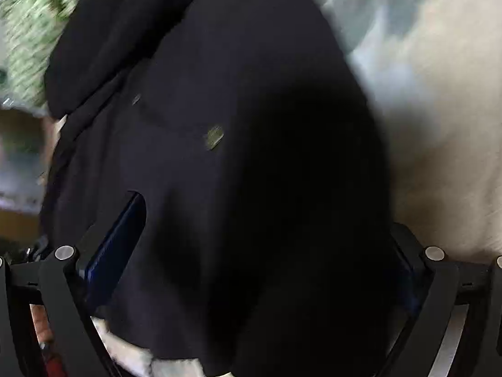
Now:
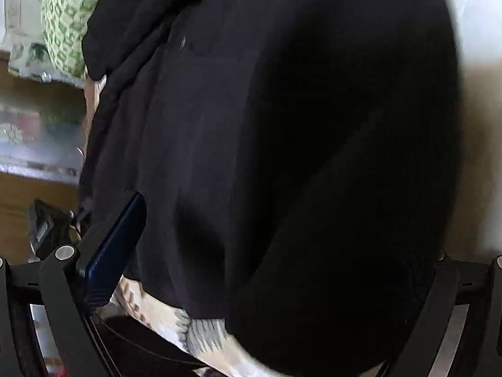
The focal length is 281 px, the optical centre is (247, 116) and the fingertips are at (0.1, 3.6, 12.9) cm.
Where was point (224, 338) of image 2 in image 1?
[186, 374]
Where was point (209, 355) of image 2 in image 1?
out of view
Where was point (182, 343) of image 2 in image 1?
[147, 375]
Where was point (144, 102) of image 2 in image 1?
[101, 146]
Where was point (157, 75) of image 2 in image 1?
[113, 124]
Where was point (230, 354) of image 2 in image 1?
out of view
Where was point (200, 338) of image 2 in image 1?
[161, 373]
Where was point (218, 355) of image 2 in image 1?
out of view
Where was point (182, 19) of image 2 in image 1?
[137, 72]
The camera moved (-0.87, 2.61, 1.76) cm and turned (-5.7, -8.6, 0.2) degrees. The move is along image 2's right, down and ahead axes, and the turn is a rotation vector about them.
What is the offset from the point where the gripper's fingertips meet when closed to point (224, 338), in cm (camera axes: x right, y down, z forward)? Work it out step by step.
In image 1: (186, 374)
Lens distortion: too large to triangulate
Estimated depth ≈ 16.9 cm
Right of the camera ≈ -1.8 cm
Down from the camera ≈ 17.3 cm
Offset = (right, down, depth) − fingertips = (-1.8, 17.3, 16.9) − (0.1, 3.6, 12.9) = (-1.9, 13.7, 4.0) cm
Would closing now pinch that exact spot? no
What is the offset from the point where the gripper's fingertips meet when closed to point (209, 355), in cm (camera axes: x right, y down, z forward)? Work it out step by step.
In image 1: out of view, so can't triangulate
Estimated depth ≈ 18.3 cm
Right of the camera ≈ -3.4 cm
Down from the camera ≈ 21.4 cm
Offset = (right, down, depth) − fingertips = (-3.4, 21.4, 18.3) − (0.1, 3.6, 12.9) = (-3.5, 17.8, 5.4) cm
Would closing now pinch that exact spot? no
